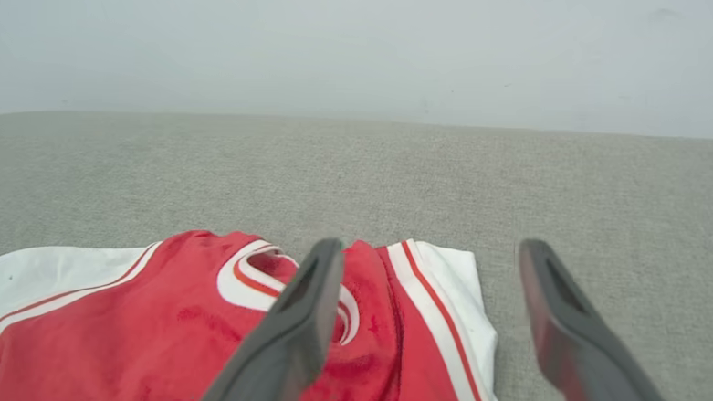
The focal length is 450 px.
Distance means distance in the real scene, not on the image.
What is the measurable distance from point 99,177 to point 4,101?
628mm

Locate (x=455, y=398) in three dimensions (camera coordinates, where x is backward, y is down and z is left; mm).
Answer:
(-174, 81, -40)

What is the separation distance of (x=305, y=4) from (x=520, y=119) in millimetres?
308

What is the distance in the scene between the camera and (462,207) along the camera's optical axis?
0.316 metres

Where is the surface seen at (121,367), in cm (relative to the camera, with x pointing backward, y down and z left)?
(-21.2, 7.6, 10.5)

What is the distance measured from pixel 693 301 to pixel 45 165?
1.804 ft

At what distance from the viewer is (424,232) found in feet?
0.981

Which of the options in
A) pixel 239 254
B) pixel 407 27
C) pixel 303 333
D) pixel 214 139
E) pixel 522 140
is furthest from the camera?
pixel 407 27

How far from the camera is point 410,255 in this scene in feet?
0.855

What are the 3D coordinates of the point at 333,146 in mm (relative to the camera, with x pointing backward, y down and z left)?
(-425, -50, 20)

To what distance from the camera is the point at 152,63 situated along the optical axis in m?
0.718

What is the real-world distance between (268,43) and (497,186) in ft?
1.381

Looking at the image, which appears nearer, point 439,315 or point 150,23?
point 439,315

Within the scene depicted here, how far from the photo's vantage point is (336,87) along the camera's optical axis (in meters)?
0.635

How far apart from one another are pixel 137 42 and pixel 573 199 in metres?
0.656

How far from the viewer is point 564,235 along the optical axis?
278mm

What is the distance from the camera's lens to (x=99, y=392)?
20.3 centimetres

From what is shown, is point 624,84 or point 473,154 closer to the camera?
point 473,154

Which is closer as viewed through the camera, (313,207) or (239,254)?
(239,254)

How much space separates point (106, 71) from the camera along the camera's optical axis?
2.490 ft

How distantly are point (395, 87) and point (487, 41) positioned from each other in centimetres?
13.4

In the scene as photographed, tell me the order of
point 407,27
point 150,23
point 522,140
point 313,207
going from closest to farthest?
point 313,207 < point 522,140 < point 407,27 < point 150,23

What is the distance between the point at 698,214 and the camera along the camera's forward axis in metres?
0.277
